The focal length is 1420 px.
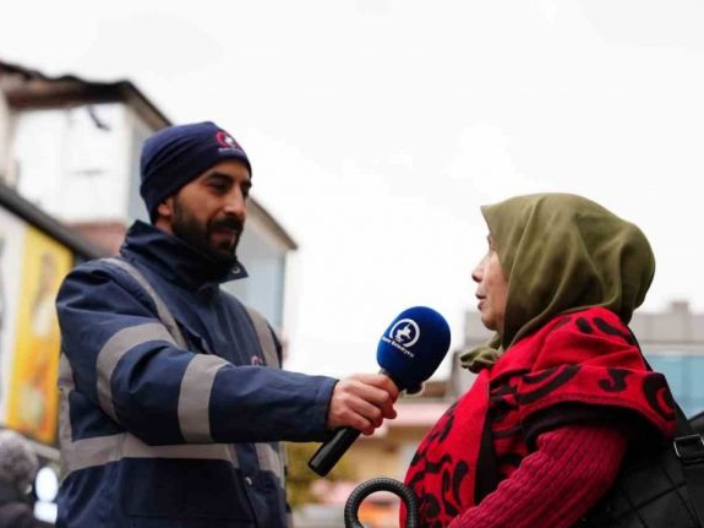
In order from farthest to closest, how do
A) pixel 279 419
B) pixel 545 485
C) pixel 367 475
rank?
pixel 367 475 > pixel 279 419 > pixel 545 485

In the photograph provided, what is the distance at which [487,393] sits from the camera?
2.64 meters

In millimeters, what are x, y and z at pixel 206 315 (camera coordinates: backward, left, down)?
(-3439, 352, 124)

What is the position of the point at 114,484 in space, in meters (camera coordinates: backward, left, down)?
(-3.04, 0.51, 0.47)

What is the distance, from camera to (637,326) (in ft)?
175

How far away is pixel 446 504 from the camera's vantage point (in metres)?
2.60

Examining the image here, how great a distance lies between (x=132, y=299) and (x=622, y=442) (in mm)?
1252

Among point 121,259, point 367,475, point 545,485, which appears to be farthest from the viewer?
point 367,475

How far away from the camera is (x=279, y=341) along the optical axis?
394cm

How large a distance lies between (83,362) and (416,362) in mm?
776

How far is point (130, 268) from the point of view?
3311mm

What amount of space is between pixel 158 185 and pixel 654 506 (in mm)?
1617

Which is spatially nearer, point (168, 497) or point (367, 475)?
point (168, 497)

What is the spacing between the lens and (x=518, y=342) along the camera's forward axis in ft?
8.85

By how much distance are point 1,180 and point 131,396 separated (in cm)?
1458

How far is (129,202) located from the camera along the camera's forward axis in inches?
899

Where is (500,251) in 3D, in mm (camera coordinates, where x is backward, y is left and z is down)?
(-2753, -287, -24)

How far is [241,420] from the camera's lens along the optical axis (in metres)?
2.89

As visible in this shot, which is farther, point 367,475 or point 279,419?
point 367,475

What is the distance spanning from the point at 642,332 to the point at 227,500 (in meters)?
51.7

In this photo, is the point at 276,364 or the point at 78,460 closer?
the point at 78,460

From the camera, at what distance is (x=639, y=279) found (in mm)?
2714

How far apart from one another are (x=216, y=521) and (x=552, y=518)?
932mm
